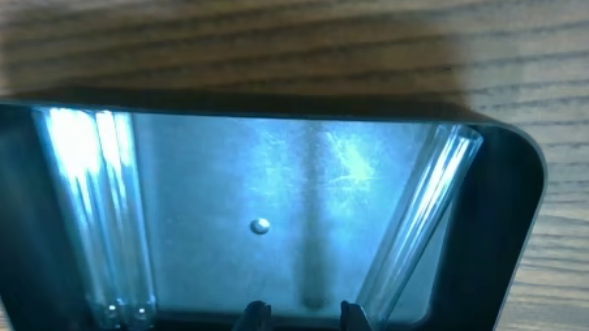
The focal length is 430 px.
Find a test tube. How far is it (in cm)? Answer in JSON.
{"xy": [454, 141], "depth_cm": 16.0}
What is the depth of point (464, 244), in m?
0.171
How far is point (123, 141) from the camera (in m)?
0.164
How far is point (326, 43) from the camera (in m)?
0.148
